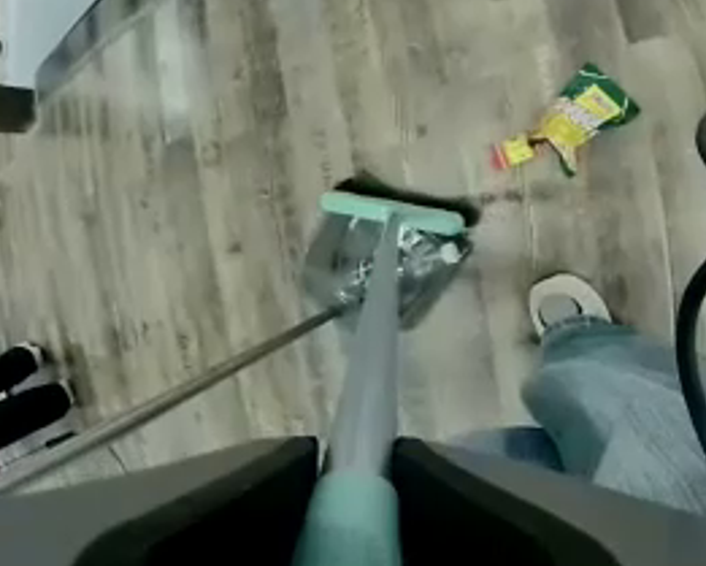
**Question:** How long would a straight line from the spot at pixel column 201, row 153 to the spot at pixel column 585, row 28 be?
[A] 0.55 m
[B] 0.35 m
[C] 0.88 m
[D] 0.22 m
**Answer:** C

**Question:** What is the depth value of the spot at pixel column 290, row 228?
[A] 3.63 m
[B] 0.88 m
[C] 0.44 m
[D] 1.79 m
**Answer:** B

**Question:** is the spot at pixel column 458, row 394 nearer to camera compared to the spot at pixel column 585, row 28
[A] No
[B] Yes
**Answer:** A

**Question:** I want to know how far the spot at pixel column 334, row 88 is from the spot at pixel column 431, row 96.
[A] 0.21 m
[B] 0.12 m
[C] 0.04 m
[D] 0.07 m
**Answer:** A

